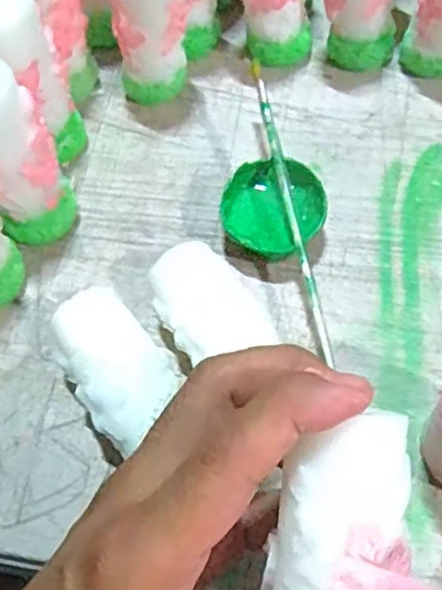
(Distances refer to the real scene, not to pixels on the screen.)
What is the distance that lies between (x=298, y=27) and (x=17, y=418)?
0.280m

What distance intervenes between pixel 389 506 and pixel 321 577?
0.028 meters

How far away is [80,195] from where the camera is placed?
0.387 metres

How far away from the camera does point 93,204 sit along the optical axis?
1.265 feet

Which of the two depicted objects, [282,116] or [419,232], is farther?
[282,116]

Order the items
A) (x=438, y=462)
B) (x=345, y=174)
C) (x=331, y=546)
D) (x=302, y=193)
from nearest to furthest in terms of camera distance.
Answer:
1. (x=331, y=546)
2. (x=438, y=462)
3. (x=302, y=193)
4. (x=345, y=174)

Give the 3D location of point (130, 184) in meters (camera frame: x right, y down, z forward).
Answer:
(-0.053, -0.065, 0.391)

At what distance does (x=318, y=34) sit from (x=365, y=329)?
0.214m

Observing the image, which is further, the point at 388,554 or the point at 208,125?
the point at 208,125

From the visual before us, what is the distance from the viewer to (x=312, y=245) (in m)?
0.368

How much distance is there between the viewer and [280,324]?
1.132ft

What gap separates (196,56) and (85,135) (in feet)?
0.293

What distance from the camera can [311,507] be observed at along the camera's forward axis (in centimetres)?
19.6

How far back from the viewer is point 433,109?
1.348 ft

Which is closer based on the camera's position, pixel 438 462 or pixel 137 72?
pixel 438 462

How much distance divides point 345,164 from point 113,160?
137 millimetres

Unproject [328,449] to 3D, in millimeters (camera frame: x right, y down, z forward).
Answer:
(31, 44, 197)

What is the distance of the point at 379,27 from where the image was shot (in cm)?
40.0

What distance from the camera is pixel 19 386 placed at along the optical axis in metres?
0.337

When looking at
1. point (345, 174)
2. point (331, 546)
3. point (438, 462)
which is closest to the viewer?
point (331, 546)

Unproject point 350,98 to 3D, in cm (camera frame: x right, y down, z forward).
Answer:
(8.1, -12.3, 42.0)

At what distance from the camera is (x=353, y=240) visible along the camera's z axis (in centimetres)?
36.9

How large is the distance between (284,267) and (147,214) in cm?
8.4
